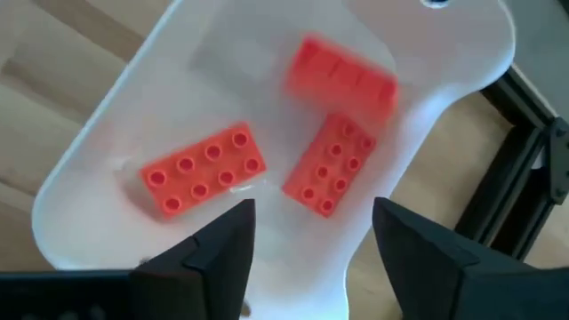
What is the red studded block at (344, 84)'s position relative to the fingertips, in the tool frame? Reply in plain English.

It's 2.8 cm to the right, 3.5 cm up and 11.1 cm forward.

